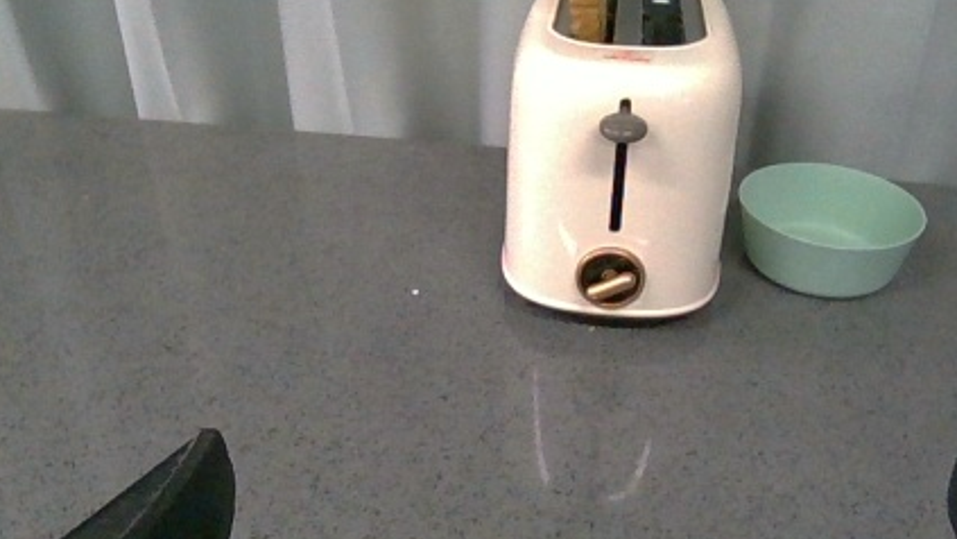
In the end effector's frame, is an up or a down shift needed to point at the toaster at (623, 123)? The gripper should go down.
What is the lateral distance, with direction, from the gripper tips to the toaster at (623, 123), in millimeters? 52 millimeters to the right, roughly.
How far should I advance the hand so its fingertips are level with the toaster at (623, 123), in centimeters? Roughly 35.4 centimeters.
